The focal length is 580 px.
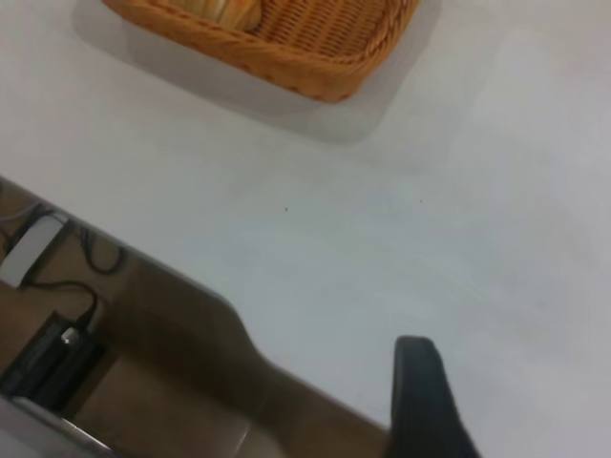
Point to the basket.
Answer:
(315,48)

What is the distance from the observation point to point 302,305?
42.9cm

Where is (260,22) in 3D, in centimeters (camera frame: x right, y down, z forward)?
(-3.6, -18.5, 51.3)

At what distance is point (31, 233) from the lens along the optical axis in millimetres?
1339

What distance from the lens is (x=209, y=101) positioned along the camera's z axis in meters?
0.496

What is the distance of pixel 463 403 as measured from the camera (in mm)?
404

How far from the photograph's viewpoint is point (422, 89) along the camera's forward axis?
50.5 cm

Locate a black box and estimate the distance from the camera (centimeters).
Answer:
(48, 358), 118.5 centimeters

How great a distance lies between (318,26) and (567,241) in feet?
0.901

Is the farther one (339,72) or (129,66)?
(129,66)

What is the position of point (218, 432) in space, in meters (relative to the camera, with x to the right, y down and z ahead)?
(-0.167, 0.406, 1.184)

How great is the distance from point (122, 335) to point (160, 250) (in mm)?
892

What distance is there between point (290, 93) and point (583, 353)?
30.6 cm

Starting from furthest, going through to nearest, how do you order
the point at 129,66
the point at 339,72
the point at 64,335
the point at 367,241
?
1. the point at 64,335
2. the point at 129,66
3. the point at 367,241
4. the point at 339,72

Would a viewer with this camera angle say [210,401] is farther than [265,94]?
Yes

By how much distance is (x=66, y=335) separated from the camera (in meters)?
1.204

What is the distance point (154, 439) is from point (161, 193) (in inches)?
34.24

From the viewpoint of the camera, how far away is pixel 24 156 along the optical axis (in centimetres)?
47.3

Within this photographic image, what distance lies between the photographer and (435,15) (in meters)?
0.536
